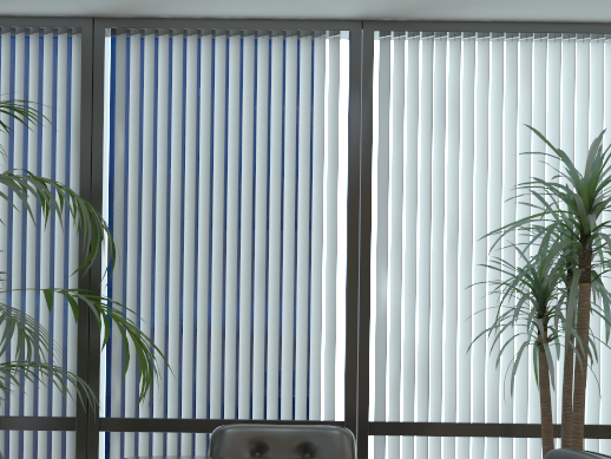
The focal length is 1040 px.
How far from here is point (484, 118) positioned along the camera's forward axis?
6.06 meters

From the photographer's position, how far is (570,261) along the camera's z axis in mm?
5360

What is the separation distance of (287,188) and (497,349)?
1515 millimetres

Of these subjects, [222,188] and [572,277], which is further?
[222,188]

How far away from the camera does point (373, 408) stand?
5.93 meters

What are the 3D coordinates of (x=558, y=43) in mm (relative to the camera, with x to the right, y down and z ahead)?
(1442, -1054, 6099)

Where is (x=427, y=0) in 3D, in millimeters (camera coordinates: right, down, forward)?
(644, -1201, 5662)

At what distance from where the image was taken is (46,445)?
19.1ft

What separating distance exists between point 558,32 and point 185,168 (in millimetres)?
2238

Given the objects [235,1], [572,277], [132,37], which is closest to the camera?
[572,277]

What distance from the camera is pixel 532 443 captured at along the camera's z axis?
5888 millimetres

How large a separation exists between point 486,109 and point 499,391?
1.61 meters

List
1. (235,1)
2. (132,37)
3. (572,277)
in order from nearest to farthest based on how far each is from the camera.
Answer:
(572,277) → (235,1) → (132,37)

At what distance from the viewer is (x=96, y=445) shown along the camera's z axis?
5.74 m

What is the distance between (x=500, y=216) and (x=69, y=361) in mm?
2608

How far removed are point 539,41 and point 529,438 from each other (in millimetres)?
2272

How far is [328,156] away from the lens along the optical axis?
19.9 ft

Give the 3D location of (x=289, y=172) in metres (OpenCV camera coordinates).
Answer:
(-0.09, -0.32, 6.02)

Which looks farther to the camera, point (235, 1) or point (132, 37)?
point (132, 37)

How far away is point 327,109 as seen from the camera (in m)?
6.11

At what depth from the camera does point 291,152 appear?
19.8ft

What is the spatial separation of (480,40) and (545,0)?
1.82 ft

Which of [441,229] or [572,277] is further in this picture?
[441,229]
